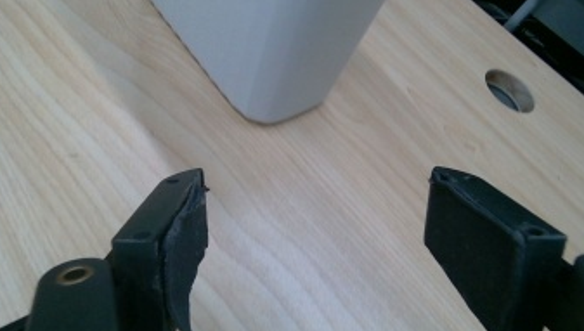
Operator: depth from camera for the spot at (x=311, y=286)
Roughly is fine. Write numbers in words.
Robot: one hundred eighty-one millimetres
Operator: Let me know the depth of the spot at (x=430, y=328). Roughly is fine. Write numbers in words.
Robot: one hundred ninety millimetres
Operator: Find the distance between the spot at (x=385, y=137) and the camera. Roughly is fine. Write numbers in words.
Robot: two hundred forty-nine millimetres
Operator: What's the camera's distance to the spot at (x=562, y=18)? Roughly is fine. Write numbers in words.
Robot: one thousand three hundred eighty-one millimetres
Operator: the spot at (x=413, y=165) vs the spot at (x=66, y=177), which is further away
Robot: the spot at (x=413, y=165)
